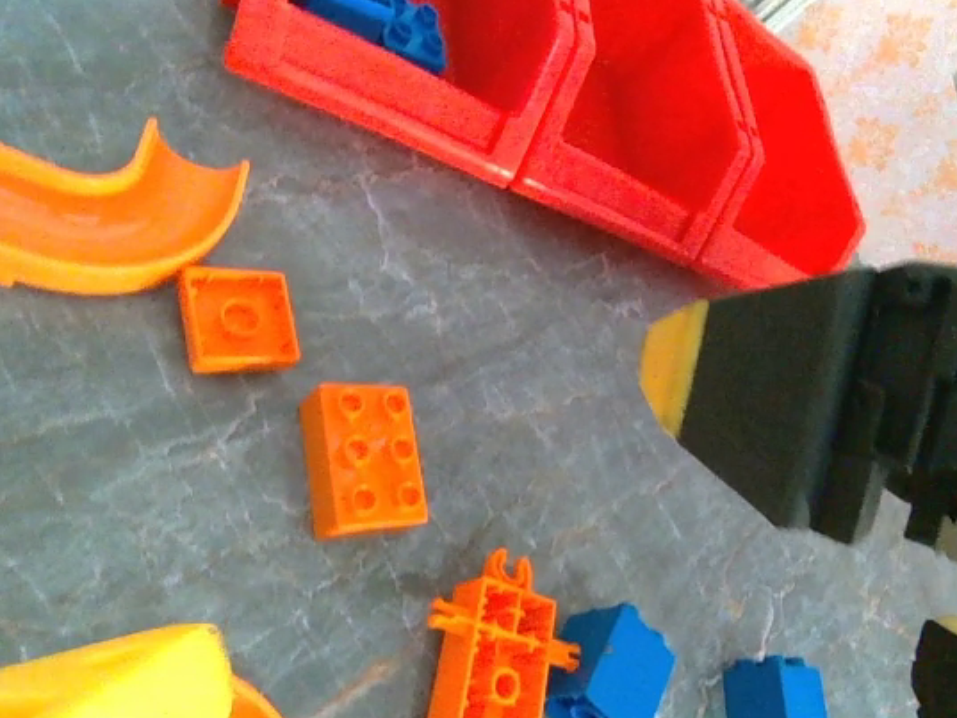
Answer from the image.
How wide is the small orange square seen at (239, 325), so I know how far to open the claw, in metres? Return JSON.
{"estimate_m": 0.033}
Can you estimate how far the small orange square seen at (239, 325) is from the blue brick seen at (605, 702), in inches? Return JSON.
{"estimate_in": 6.9}
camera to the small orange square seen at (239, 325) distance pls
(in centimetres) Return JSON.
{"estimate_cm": 22.5}
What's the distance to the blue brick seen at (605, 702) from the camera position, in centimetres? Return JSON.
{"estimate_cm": 23.7}
